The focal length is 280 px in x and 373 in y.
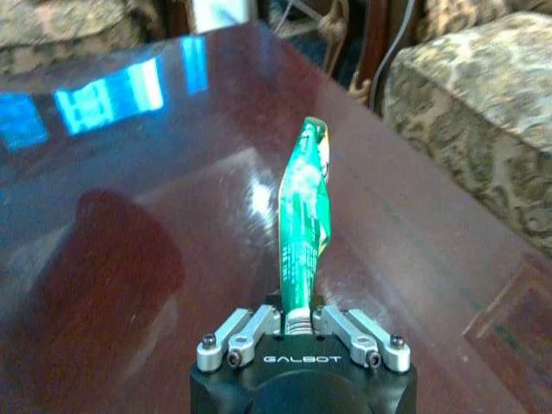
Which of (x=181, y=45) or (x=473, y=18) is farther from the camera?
(x=473, y=18)

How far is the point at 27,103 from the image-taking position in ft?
1.304

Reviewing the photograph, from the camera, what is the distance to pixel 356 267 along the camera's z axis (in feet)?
0.918

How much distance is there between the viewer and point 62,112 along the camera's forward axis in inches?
15.40

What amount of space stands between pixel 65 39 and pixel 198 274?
755 millimetres

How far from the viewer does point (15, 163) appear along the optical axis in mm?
329

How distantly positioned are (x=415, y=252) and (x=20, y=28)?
935 mm

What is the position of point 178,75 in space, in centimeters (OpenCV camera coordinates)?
(-17.1, -17.5, 47.5)

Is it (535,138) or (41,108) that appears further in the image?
(535,138)

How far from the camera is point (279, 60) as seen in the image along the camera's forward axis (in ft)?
1.734

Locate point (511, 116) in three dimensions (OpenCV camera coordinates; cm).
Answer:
(50.3, -15.7, 60.2)

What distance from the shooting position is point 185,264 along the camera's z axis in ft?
0.876

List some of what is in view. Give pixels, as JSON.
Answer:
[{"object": "green packet", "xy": [303, 231]}]

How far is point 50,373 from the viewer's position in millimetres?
206

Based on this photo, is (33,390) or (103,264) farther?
(103,264)

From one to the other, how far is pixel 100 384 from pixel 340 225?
0.788 feet

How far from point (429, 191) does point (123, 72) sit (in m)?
0.489

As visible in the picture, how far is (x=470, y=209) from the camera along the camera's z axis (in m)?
0.340
